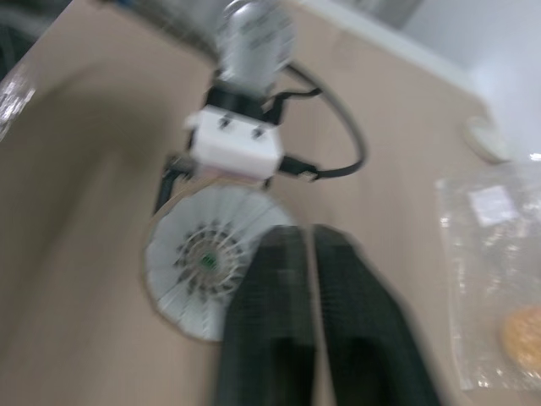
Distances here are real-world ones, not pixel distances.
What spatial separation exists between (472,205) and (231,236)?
0.430 m

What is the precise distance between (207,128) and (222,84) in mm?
56

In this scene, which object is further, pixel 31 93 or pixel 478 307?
pixel 478 307

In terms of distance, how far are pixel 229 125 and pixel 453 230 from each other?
1.269ft

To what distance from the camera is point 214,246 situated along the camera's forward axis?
0.153 metres

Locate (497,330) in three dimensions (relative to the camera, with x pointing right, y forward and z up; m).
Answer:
(0.259, 0.376, -0.146)

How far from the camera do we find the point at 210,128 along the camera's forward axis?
6.97 inches

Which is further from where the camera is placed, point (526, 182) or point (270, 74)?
point (526, 182)

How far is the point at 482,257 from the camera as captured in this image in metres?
0.421

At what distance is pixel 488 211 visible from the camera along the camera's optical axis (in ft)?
1.467

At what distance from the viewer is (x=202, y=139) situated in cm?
16.9

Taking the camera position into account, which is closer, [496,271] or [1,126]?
[1,126]

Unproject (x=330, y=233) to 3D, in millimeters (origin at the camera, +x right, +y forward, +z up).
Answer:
(15, 85, -8)

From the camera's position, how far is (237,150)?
0.176 metres

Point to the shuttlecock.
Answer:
(207, 258)

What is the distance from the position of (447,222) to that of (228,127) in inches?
15.25

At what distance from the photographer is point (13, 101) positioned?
0.273 m

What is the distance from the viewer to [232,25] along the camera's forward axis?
0.206 metres
